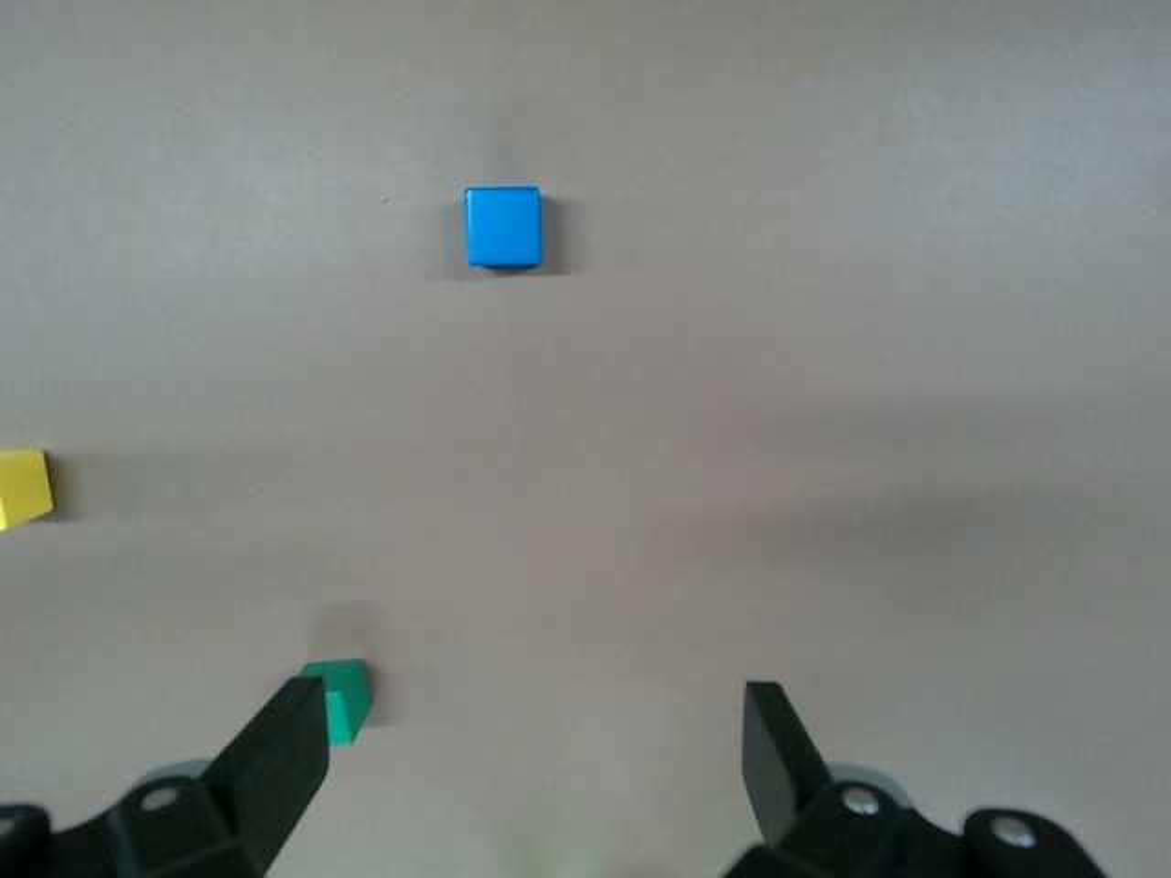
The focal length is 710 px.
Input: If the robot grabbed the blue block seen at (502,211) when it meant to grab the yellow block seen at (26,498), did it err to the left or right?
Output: Right.
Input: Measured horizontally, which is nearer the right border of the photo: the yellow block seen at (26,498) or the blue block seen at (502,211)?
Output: The blue block.
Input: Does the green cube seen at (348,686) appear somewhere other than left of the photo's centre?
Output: No.
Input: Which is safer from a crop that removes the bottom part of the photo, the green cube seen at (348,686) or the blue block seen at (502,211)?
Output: The blue block.
